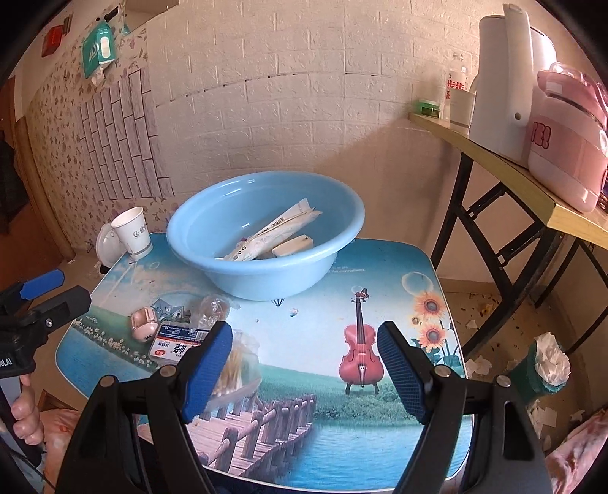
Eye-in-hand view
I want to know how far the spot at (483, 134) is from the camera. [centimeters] 20.8
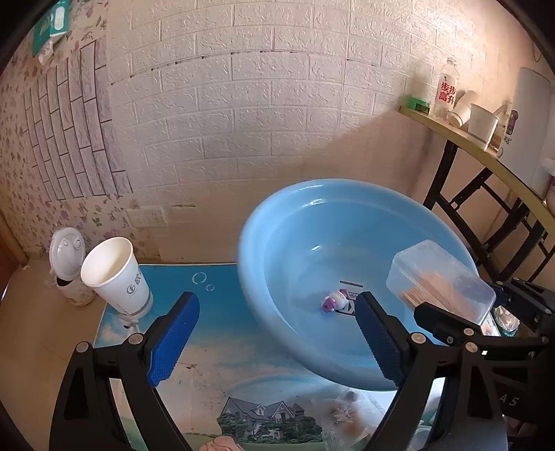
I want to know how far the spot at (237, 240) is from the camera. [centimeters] 82.4
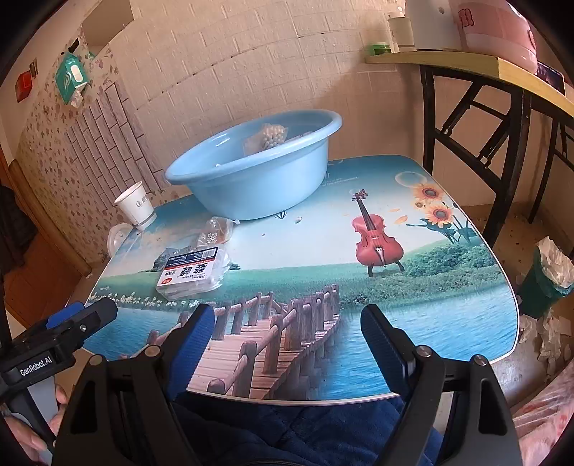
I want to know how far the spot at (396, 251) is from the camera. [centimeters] 18.9
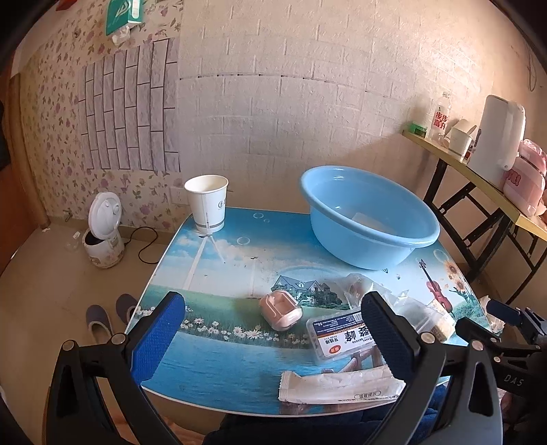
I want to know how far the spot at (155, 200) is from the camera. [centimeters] 92.1
